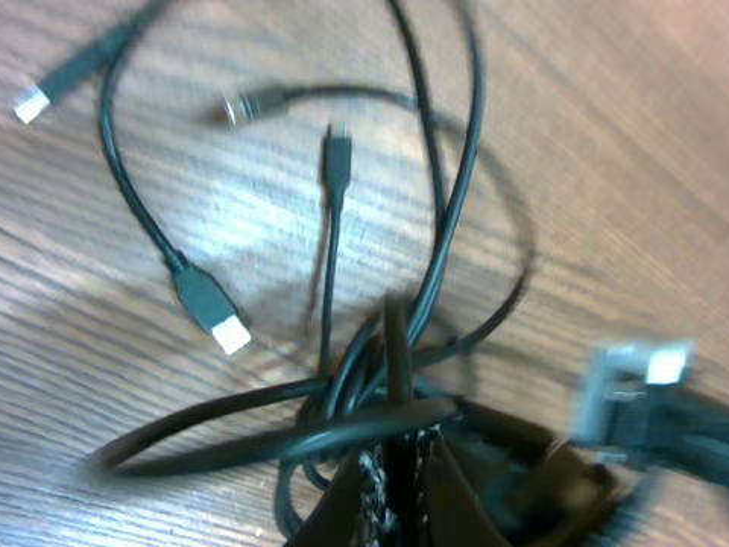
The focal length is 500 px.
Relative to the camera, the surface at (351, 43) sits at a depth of 0.23 m.
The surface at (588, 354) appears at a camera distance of 0.30 m.
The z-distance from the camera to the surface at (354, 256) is 0.24 m.
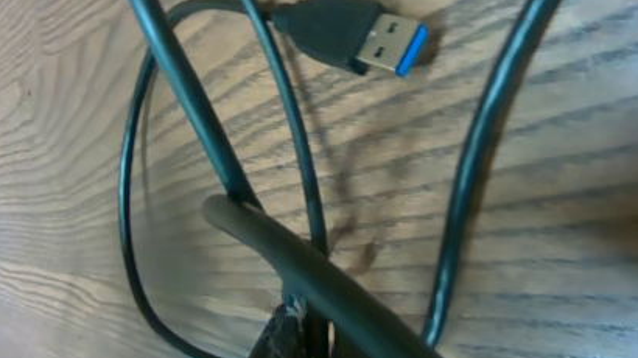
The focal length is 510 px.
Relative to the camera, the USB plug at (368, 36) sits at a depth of 0.11 m.
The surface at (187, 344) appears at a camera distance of 0.22 m.
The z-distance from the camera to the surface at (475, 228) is 0.12 m.
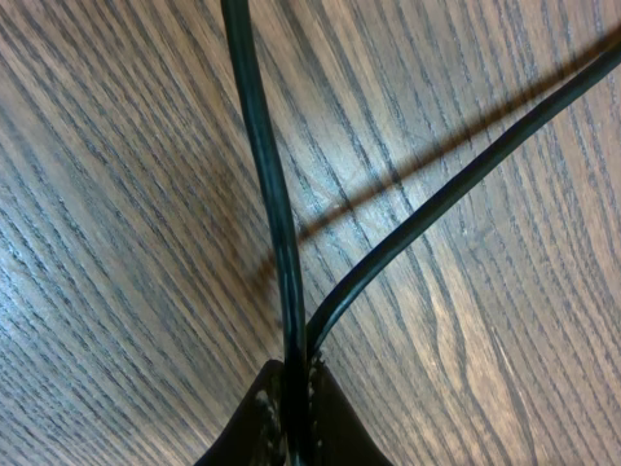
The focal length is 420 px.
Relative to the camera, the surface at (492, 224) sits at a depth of 0.12 m.
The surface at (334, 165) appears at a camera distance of 0.11 m.
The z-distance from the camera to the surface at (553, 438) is 0.15 m.
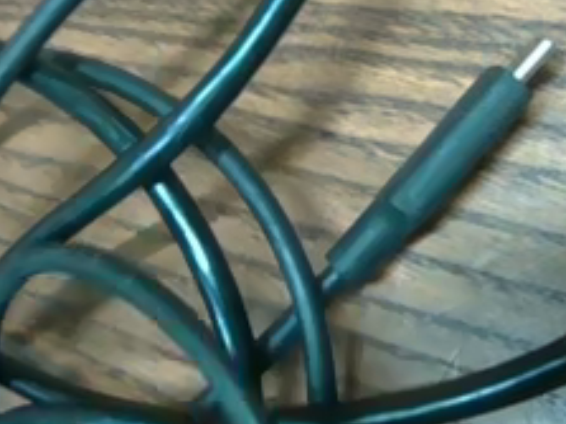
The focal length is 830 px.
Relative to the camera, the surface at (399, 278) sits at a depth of 0.12 m.
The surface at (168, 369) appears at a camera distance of 0.13 m.
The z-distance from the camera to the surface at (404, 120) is 0.12 m.
